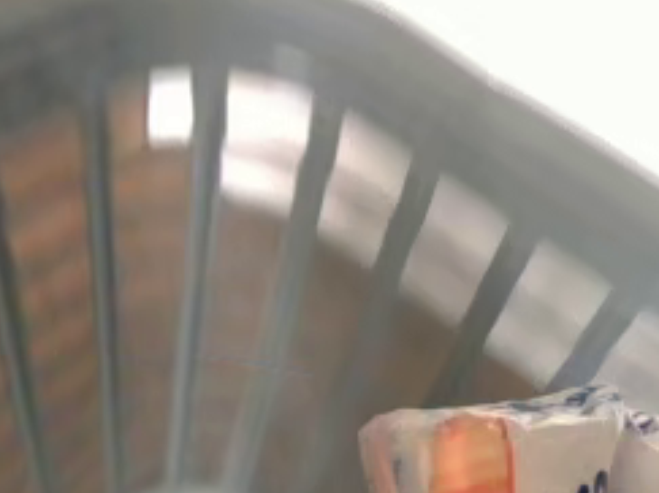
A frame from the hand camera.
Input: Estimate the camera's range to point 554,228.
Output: The depth is 243 mm.
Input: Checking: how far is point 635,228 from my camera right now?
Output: Maybe 232 mm.
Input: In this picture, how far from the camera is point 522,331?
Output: Somewhere near 271 mm.
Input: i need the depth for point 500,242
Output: Roughly 258 mm.
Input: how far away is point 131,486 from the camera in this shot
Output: That's 384 mm.
